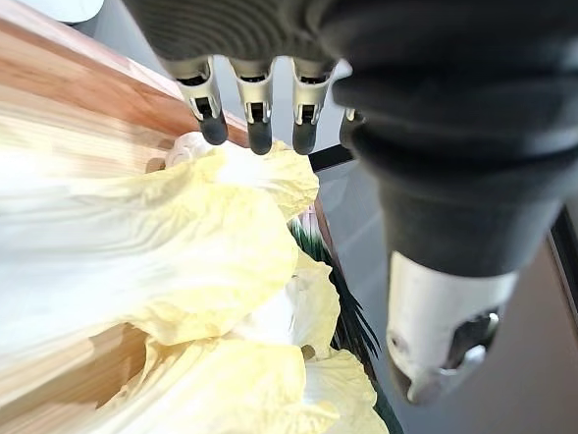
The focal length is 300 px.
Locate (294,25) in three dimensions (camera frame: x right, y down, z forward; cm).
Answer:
(0.1, -4.3, 6.7)

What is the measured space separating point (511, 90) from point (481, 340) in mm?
57

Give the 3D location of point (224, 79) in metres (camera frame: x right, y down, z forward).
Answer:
(-0.130, -0.277, 0.600)

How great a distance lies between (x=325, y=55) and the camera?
0.104m

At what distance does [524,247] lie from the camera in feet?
0.191

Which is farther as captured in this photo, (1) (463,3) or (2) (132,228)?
(2) (132,228)

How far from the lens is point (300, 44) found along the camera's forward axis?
8.7 cm

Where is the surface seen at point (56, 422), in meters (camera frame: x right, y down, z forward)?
(-0.104, 0.092, 0.131)

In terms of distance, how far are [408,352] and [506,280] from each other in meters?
0.030

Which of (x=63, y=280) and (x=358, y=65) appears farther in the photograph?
(x=63, y=280)

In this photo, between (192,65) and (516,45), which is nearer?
(516,45)

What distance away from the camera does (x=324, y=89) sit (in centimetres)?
15.0

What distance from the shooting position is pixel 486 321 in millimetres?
67

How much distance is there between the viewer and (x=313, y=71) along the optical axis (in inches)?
5.10

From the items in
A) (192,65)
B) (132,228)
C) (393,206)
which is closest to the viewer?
(393,206)

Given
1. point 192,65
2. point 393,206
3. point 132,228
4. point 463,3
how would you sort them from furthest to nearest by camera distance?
point 132,228 → point 192,65 → point 393,206 → point 463,3

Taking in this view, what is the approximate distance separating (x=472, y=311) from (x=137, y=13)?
0.351ft

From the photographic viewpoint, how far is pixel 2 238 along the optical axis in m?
0.123

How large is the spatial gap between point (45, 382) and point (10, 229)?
6.9 centimetres

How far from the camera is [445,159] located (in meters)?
0.052

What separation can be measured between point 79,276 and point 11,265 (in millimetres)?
24

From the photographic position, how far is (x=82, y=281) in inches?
5.32

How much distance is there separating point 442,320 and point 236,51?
9.2cm
